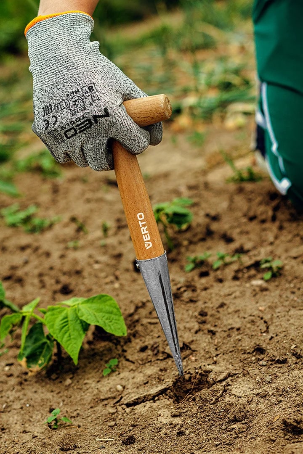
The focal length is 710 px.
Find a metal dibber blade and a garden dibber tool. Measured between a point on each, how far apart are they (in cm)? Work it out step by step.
Metal dibber blade: at (162, 300), depth ≈ 70.7 cm
Garden dibber tool: at (147, 219), depth ≈ 69.5 cm
Offset in the image plane ≈ 8.1 cm
Depth offset = 70.7 - 69.5 = 1.2 cm
Total distance = √(offset in the image plane² + depth offset²) = √(8.1² + 1.2²) = 8.2 cm
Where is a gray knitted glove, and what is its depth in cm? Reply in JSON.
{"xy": [80, 94], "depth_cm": 68.9}
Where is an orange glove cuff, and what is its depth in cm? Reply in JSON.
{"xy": [47, 17], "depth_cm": 70.2}
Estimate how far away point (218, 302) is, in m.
0.817
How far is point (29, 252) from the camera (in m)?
1.031
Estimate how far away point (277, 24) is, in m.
0.903
